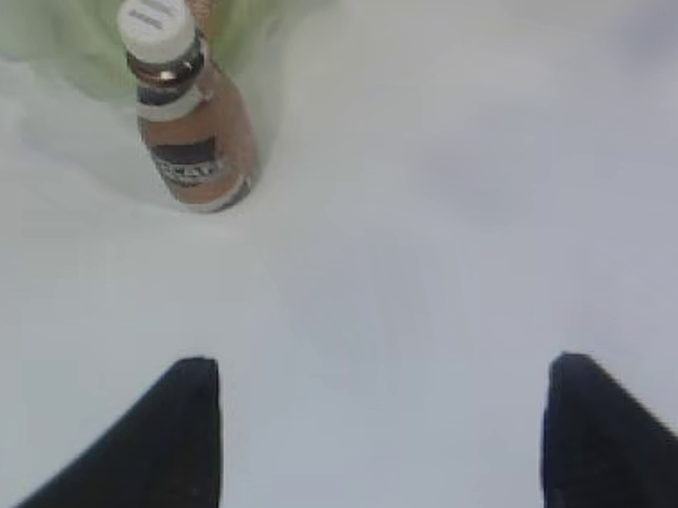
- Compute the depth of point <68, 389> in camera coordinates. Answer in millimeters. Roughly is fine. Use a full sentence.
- The depth at point <68, 389> is 499 mm.
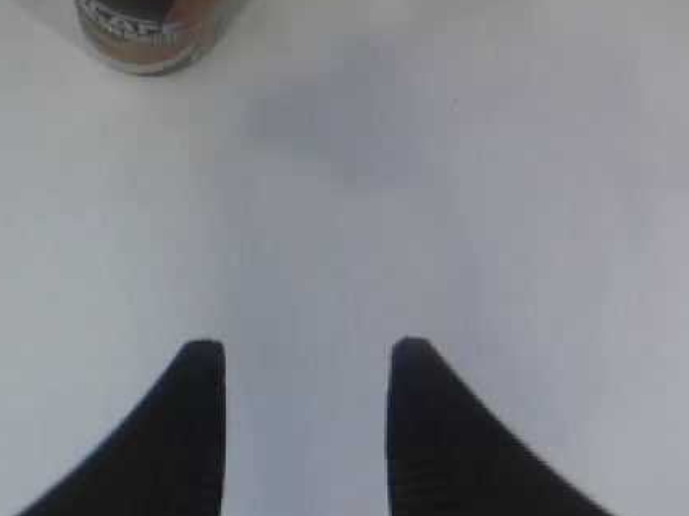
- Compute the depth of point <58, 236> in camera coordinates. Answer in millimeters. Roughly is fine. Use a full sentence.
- The depth at point <58, 236> is 315 mm.
